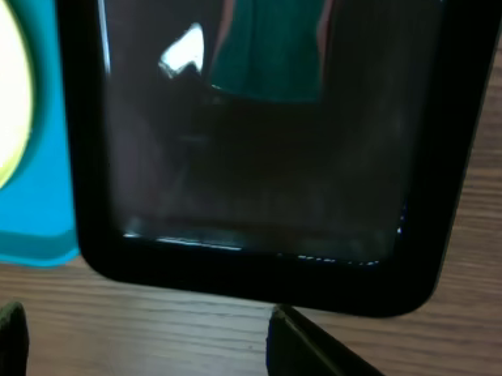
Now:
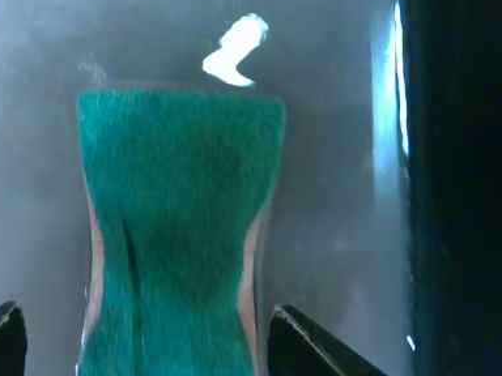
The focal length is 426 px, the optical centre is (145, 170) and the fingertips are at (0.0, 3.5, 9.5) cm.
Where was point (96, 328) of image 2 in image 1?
[227, 37]
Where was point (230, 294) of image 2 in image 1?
[313, 20]
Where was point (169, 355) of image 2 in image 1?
[271, 50]
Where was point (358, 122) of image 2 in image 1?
out of view
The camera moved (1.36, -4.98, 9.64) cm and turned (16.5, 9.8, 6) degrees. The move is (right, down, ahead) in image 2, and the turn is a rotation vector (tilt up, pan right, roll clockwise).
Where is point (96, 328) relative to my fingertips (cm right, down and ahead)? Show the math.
In image 1: (227, 37)
Lens distortion: small
With the camera's turn undone = (227, 37) rotated by (-16.5, -9.8, -6) degrees = (144, 161)
Shift in y = 161 − 328 = -167 px
Pixels from centre = 161 − 170 = -9 px
Depth = (focal length × move down − pixels from centre × move ahead) / shift = (426 × (-4.98) − (-9) × 9.64) / (-167) = (-2121.48 − (-86.76)) / (-167) = -2034.72 / (-167) = 12.2 cm
Right of the camera = (x − centre x) × depth / focal length = (96 − 145) × 12.2 / 426 = -1.4 cm
Down from the camera = (y − centre y) × depth / focal length = (328 − 170) × 12.2 / 426 = 4.5 cm
From the fingertips = (right, down, depth) − fingertips = (-1.4, 4.5, 12.2) − (0.0, 3.5, 9.5) = (-1.4, 1.0, 2.7) cm
Between the fingers? no
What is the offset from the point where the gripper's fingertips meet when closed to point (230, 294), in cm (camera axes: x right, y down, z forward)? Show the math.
In image 1: (313, 20)
Lens distortion: small
With the camera's turn undone = (313, 20) rotated by (-16.5, -9.8, -6) degrees = (217, 141)
Shift in y = 141 − 294 = -153 px
Pixels from centre = 141 − 170 = -29 px
Depth = (focal length × move down − pixels from centre × move ahead) / shift = (426 × (-4.98) − (-29) × 9.64) / (-153) = (-2121.48 − (-279.56)) / (-153) = -1841.92 / (-153) = 12.0 cm
Right of the camera = (x − centre x) × depth / focal length = (230 − 145) × 12.0 / 426 = 2.4 cm
Down from the camera = (y − centre y) × depth / focal length = (294 − 170) × 12.0 / 426 = 3.5 cm
From the fingertips = (right, down, depth) − fingertips = (2.4, 3.5, 12.0) − (0.0, 3.5, 9.5) = (2.4, 0.0, 2.5) cm
Between the fingers? no
